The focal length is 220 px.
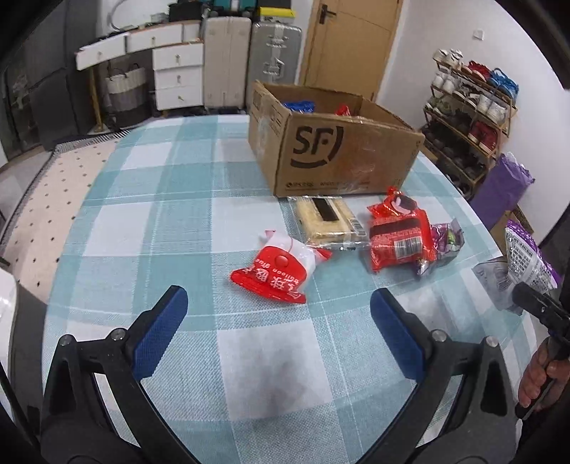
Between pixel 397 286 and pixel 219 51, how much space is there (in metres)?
1.705

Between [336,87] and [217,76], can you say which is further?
[336,87]

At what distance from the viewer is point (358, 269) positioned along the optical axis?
226 millimetres

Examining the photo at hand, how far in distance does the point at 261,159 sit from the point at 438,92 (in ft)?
7.238

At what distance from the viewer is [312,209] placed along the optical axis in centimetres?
24.2

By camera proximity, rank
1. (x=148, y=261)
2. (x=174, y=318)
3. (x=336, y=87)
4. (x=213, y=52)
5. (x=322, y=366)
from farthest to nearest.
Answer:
(x=336, y=87), (x=213, y=52), (x=148, y=261), (x=322, y=366), (x=174, y=318)

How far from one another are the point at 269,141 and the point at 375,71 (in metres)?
2.470

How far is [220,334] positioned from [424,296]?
0.229 meters

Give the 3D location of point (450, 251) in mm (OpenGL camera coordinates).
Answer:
(196, -28, -190)

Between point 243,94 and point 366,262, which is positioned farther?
point 243,94

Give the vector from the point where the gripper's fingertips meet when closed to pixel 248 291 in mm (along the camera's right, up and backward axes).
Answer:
(-27, -24, -61)

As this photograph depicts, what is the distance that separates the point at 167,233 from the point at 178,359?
134 mm

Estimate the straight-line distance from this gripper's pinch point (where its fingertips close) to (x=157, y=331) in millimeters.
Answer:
79

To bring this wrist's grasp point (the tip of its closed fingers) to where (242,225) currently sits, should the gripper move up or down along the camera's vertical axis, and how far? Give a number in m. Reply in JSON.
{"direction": "up", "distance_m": 0.035}

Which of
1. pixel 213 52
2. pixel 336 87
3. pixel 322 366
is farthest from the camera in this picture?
pixel 336 87

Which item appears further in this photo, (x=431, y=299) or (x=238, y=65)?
(x=238, y=65)

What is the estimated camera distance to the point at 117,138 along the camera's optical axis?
1.335 metres

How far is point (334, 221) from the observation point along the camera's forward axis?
0.230 meters

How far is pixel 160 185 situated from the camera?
0.270 metres

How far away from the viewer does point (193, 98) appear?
1.412 meters

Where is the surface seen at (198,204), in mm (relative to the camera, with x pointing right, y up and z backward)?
(-97, 27, -256)

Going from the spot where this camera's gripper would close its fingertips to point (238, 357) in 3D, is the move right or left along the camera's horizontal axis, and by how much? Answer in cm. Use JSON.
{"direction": "left", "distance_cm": 3.1}

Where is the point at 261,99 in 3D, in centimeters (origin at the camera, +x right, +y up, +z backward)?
(-2.3, 17.9, -27.4)

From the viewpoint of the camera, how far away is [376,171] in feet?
0.912

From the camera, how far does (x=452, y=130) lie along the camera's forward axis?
1.270 m

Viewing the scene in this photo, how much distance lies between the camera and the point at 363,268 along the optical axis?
0.227 m

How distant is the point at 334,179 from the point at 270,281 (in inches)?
6.33
